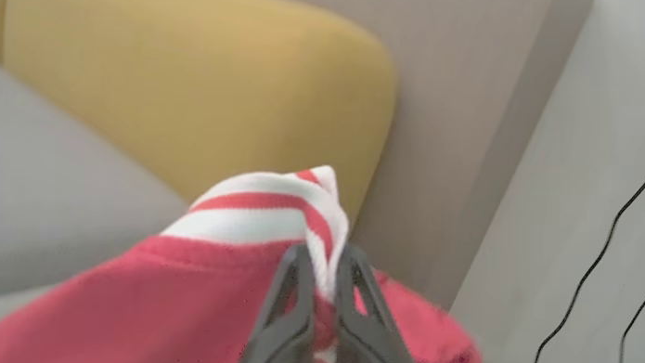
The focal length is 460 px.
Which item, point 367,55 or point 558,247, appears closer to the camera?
point 367,55

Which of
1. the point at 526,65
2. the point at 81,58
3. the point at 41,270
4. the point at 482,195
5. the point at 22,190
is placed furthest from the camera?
the point at 81,58

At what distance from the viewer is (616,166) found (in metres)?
0.86

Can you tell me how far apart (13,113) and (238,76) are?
1.400 feet

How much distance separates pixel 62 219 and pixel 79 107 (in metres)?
0.55

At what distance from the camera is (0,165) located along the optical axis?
586mm

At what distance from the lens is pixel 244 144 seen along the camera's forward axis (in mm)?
701

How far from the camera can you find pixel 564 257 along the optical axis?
3.015 feet

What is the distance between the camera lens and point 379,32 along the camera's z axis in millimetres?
913

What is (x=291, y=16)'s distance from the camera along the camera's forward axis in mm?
719

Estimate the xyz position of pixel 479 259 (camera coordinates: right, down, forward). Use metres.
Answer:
(0.359, 0.179, 1.027)

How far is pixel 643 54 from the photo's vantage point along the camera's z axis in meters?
0.84

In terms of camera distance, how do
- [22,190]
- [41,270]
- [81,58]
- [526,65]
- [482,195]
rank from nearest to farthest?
[41,270], [22,190], [526,65], [482,195], [81,58]

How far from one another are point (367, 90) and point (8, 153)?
53.8cm

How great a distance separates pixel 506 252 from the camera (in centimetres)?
99.5

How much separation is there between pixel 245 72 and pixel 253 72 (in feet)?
0.05

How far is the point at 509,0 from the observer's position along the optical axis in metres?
0.76

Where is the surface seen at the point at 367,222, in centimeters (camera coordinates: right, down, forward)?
(9.2, 8.3, 91.9)

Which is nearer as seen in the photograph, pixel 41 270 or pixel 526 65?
pixel 41 270

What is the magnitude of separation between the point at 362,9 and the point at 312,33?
287 mm

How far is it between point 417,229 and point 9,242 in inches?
25.26

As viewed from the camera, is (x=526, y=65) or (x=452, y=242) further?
(x=452, y=242)

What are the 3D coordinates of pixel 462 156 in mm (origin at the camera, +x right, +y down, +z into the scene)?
(247, -44, 806)
